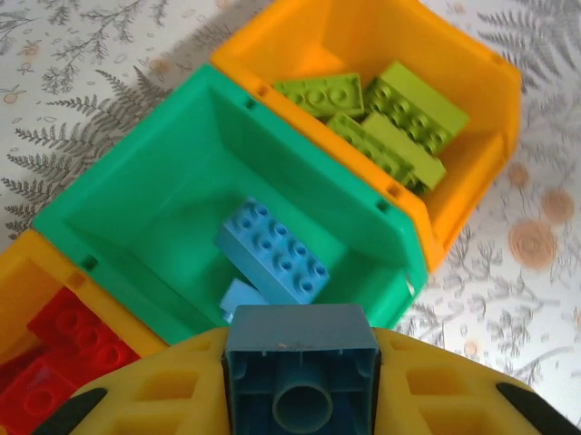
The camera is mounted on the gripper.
### Estimate the distance from the camera to the blue brick at 300,362. No need to be exact.
73 mm

### Of pixel 24,304 and pixel 211,396, which lies nearer to the camera?
pixel 211,396

### I need the actual distance from the blue brick at 300,362 to the green bin at 136,208, not the on-screen one. No need to be exact.
178 mm

### What's the distance from my viewpoint to the green bin at 136,208? No need to be exact.
217 mm

### Camera-to-pixel 266,31 range? No need to be exact.
199 mm

